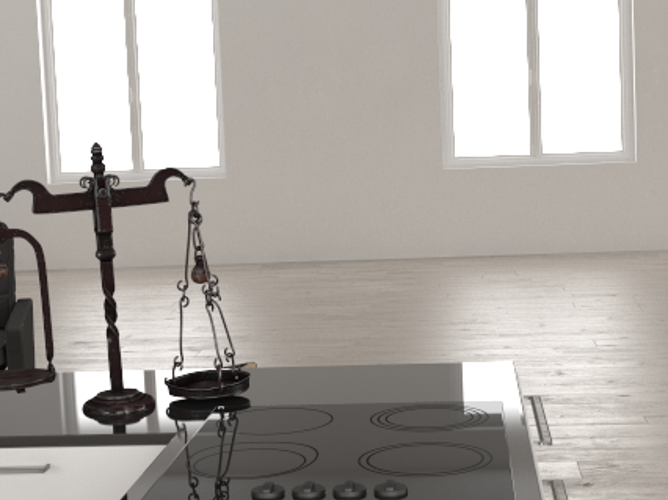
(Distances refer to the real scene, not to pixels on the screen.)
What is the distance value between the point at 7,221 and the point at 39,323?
3.85 m

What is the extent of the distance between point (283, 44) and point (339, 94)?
709mm

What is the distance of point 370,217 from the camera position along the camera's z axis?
13070 mm

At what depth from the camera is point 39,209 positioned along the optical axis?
2454 mm

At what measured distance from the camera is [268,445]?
2162 mm

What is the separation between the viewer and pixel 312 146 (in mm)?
13048

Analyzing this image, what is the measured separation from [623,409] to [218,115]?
7.61m

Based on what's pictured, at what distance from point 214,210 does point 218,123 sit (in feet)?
2.77

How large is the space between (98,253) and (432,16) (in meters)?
10.6

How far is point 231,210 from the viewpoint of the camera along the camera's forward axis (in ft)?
43.3

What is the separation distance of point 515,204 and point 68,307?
177 inches

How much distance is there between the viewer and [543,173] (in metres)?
12.9

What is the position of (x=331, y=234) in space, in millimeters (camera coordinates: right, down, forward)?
(-23, -149, 13116)

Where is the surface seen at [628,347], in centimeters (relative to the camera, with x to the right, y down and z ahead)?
(167, 55, 789)

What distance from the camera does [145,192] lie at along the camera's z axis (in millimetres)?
2519

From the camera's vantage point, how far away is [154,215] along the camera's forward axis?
1325 centimetres

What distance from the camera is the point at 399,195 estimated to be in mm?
13022

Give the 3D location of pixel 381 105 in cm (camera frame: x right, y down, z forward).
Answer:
(45, -135, 1295)
